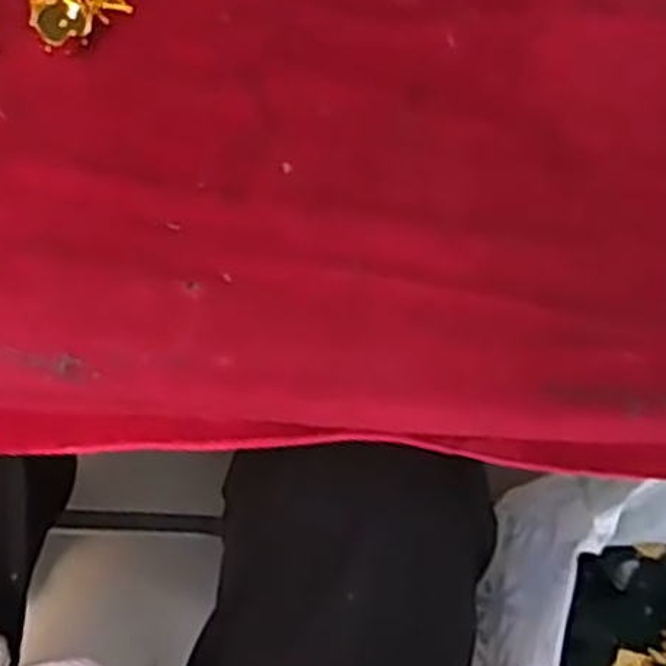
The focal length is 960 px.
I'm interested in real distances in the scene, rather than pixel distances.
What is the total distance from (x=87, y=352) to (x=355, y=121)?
150mm

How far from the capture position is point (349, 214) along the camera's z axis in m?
0.396

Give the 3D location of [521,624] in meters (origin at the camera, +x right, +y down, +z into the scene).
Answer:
(0.093, 0.148, 0.540)

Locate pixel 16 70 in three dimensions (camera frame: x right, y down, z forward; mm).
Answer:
(-134, -111, 384)

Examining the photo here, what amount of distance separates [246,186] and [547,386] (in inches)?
5.54

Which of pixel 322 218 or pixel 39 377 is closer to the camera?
pixel 39 377

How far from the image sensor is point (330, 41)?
0.415 metres

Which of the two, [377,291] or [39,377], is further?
[377,291]

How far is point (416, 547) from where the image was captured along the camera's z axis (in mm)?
446

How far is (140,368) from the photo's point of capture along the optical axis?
36.2cm

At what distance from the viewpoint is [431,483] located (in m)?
0.452

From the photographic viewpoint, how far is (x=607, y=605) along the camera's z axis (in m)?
0.798

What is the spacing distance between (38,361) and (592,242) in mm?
225

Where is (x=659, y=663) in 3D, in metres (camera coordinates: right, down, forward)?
(0.224, 0.230, 0.759)

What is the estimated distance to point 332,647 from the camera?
0.419 meters

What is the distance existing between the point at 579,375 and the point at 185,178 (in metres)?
0.172

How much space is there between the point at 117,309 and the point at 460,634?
0.223 meters

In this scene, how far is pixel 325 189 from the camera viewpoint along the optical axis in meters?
0.397

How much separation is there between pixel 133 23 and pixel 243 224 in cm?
10.5

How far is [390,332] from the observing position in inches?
15.17
